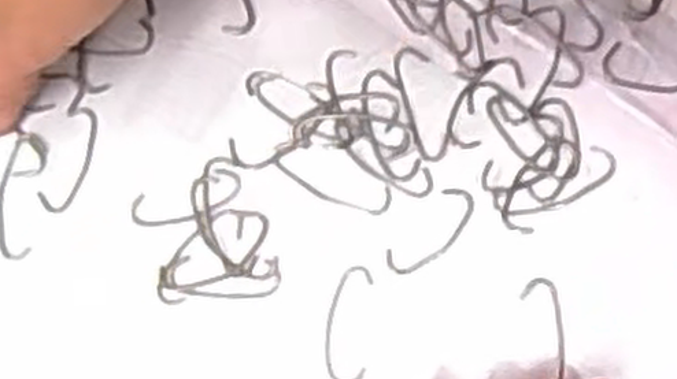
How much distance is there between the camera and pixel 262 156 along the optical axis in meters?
0.345

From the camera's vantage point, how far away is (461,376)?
33.2 cm

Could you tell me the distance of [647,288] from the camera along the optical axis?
1.114ft

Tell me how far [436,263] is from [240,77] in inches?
3.41

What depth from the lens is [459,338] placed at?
33.5 centimetres

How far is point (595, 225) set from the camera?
34.3cm

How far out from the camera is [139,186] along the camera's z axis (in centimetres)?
34.2

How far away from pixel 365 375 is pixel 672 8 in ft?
0.508

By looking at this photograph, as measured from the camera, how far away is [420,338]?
0.336 m

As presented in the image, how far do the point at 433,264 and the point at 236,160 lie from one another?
0.071 meters

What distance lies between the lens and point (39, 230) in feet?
1.115

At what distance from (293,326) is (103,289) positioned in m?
0.061

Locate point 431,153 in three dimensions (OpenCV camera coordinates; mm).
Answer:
(29, -11, 343)

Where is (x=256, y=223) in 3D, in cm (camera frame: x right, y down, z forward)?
(-2.6, 1.1, 33.9)

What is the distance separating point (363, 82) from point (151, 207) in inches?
3.11

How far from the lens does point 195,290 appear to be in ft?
1.098

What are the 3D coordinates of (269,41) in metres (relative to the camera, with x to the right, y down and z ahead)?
(-0.022, -0.048, 0.349)

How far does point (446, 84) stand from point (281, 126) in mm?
55
